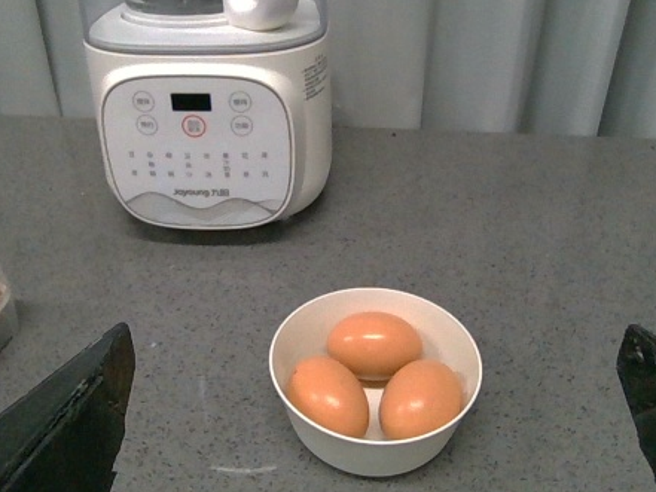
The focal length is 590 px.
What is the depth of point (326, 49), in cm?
47.7
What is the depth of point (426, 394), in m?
0.314
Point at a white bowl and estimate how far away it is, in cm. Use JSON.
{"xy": [372, 455], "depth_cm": 29.8}
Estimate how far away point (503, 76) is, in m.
0.707
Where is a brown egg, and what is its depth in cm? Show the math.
Position in the image: (323, 391)
Edge pixels: (293, 371), (367, 417)
Size in pixels = √((367 - 293)² + (417 - 371)²) = 87 px
Actual size ≈ 4.9 cm
Distance from the camera = focal length × actual size / size in pixels = 590 × 4.9 / 87 = 33.2 cm
